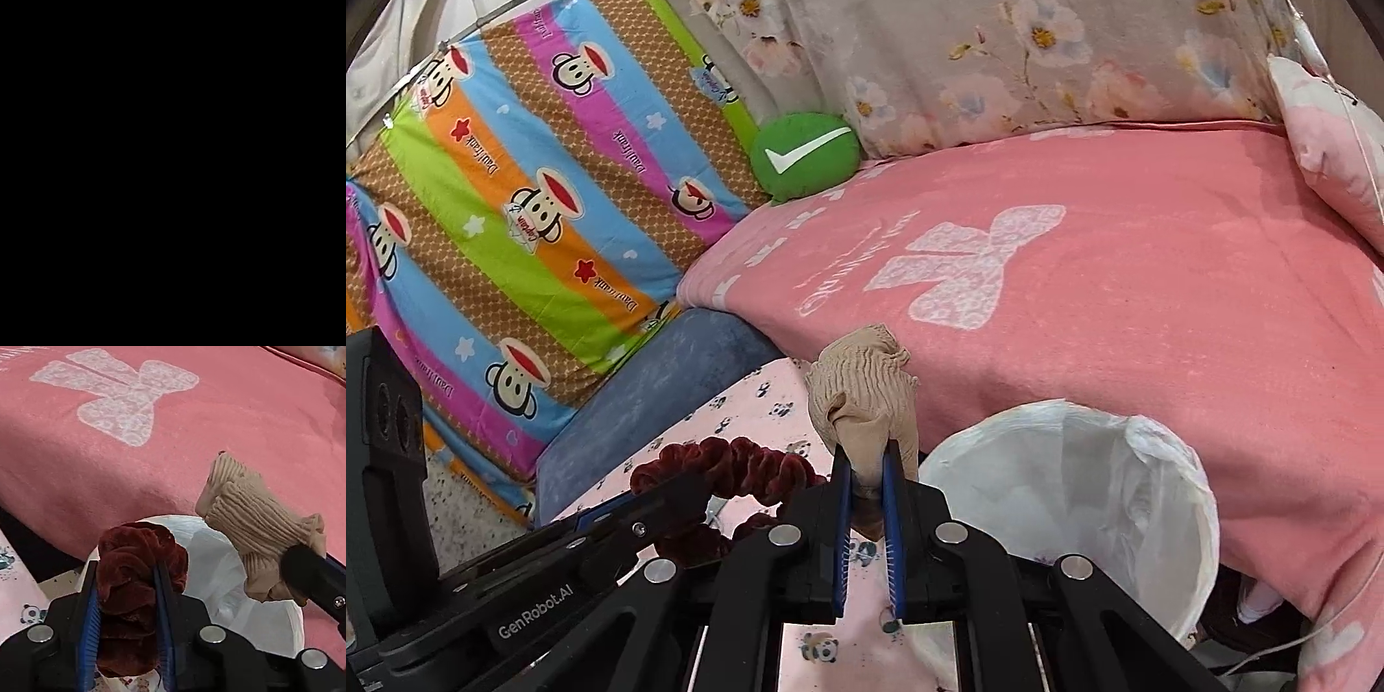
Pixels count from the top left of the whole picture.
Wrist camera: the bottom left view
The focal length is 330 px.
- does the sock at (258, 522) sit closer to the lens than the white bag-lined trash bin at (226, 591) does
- yes
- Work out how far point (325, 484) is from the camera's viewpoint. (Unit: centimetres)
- 49.5 cm
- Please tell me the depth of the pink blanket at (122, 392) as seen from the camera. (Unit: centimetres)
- 48.1 cm
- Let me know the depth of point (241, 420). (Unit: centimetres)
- 53.3 cm
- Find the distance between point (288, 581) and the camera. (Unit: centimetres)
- 14.1 cm
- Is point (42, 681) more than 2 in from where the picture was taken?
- yes
